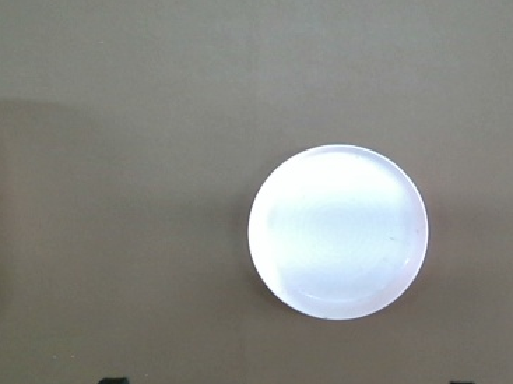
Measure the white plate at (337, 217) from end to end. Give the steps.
Real size ≈ 18.5 cm
Edges: (249, 232), (427, 232)
Size in pixels = 427 - 249 = 178 px
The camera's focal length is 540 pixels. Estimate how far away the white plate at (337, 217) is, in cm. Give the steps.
Depth = focal length · real size / size in pixels = 540 · 18.5 / 178 = 56.1 cm
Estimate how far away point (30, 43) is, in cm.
54.2
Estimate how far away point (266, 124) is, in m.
0.558
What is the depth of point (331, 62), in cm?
54.9
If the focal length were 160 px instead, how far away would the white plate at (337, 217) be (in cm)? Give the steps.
Depth = focal length · real size / size in pixels = 160 · 18.5 / 178 = 16.6 cm
